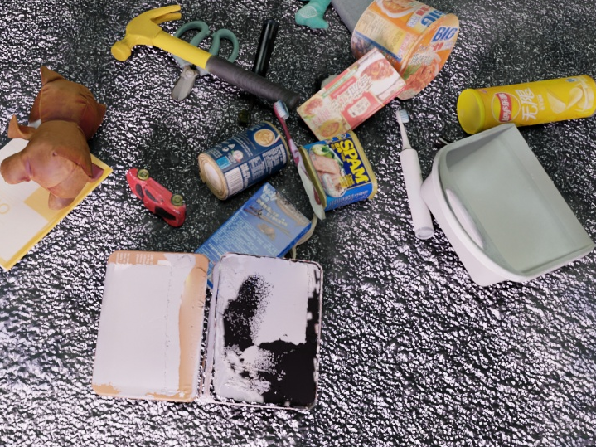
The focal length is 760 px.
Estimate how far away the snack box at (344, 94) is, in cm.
113.8
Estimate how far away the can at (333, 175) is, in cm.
109.1
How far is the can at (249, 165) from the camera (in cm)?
108.0
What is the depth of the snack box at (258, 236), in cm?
101.3
